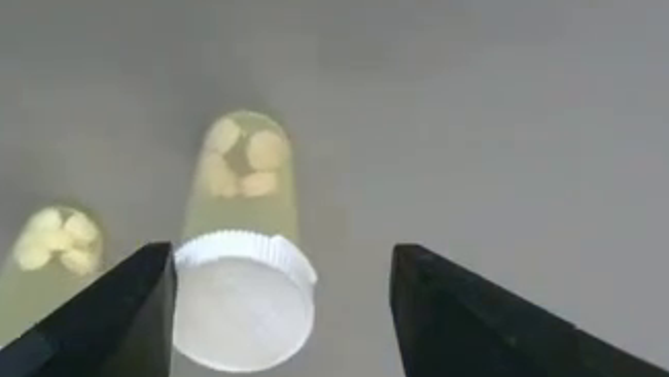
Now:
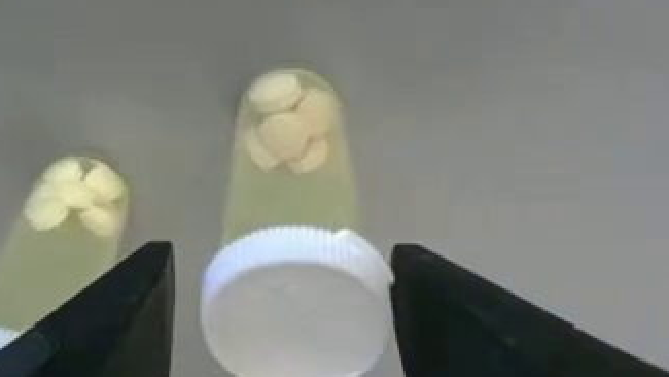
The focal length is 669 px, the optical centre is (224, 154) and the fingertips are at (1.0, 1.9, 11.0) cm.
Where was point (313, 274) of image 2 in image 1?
[246, 268]
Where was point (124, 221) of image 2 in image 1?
[99, 260]
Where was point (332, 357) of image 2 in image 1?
[269, 339]
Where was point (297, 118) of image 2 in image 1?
[245, 154]
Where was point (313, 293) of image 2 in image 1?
[248, 284]
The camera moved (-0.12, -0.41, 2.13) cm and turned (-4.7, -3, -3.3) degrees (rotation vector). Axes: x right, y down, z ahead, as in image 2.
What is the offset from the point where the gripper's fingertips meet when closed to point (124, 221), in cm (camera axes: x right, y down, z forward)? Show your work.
In image 1: (99, 260)
Lens distortion: small
With the camera's turn undone = (99, 260) rotated by (4.7, 3, 3.3) degrees = (132, 197)
Disparity in y = 197 - 221 = -24 px
Pixels from centre = 197 - 154 = 43 px
Depth = (focal length * move down - pixels from centre * move ahead) / disparity = (669 * (-0.41) - 43 * 2.13) / (-24) = (-274.29 - 91.59) / (-24) = -365.88 / (-24) = 15.2 cm
Right of the camera = (x - centre x) * depth / focal length = (124 - 224) * 15.2 / 669 = -2.3 cm
Down from the camera = (y - centre y) * depth / focal length = (221 - 154) * 15.2 / 669 = 1.5 cm
Offset = (right, down, depth) - fingertips = (-2.3, 1.5, 15.2) - (1.0, 1.9, 11.0) = (-3.3, -0.4, 4.2) cm
Would the fingertips close on that exact spot? no
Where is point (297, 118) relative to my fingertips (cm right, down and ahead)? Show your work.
In image 1: (245, 154)
Lens distortion: small, but there's too little parallax to triangulate reliably
Depth by eye: about 12.5 cm
Right of the camera = (x - centre x) * depth / focal length = (297 - 224) * 12.5 / 669 = 1.4 cm
Down from the camera = (y - centre y) * depth / focal length = (118 - 154) * 12.5 / 669 = -0.7 cm
Offset = (right, down, depth) - fingertips = (1.4, -0.7, 12.5) - (1.0, 1.9, 11.0) = (0.4, -2.6, 1.5) cm
Would the fingertips close on that exact spot? no
